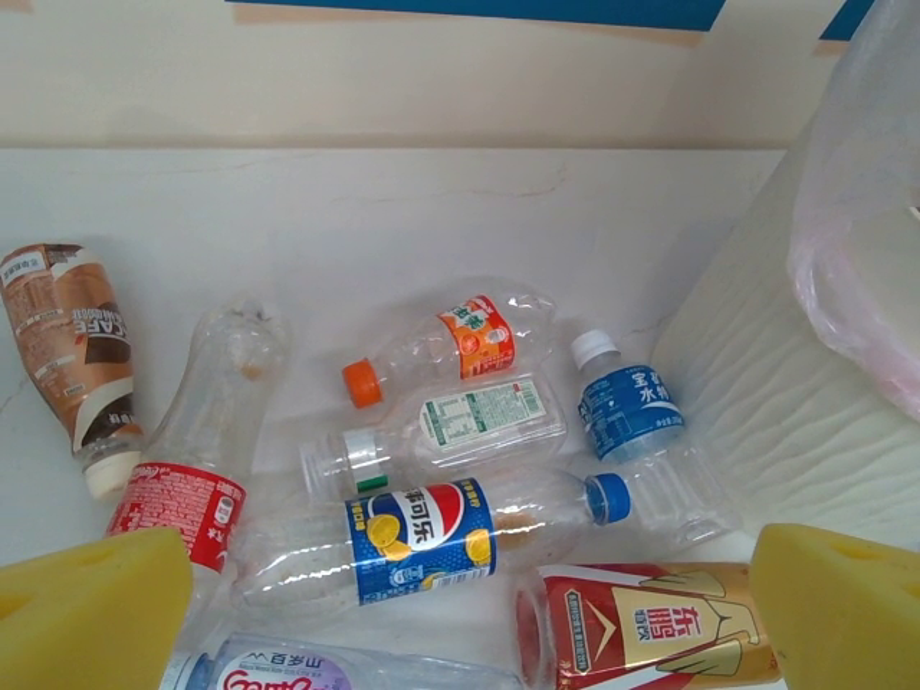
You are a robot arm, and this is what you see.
Where does the blue-label bottle at [627, 410] sit, left or right, with respect to the gripper? right
Check whether the red-label bottle at [180, 511] lies right of the TCP. Reply YES or NO. NO
What's the approach distance from the fingertips to the brown-label bottle at [72, 338] in cm? Number only. 23.0
Would the hand remain short of the blue-label bottle at [627, 410] following a 40 centimeters forward move along its axis? Reply YES or NO. NO
How far forward of the tool tip is the orange-label bottle at [476, 335], along the tool axis in cm? Number only. 27.4
The red-label bottle at [180, 511]: how far in front of the fingers, along the direction the hand points in cm? Number only. 15.0
